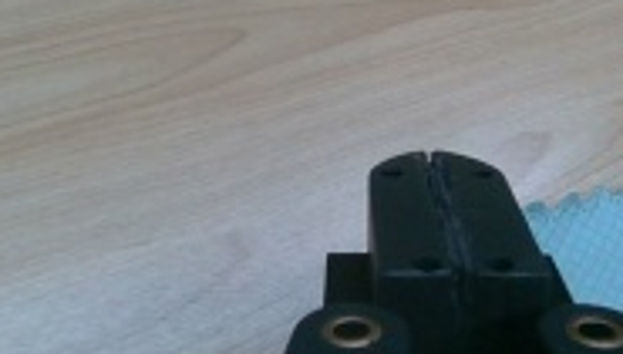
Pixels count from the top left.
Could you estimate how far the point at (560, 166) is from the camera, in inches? 8.0
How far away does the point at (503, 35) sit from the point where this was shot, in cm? 22.7
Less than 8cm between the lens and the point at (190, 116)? no
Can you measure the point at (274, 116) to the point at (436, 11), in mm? 67
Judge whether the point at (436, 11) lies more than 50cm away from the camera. no
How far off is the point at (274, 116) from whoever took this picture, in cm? 19.9
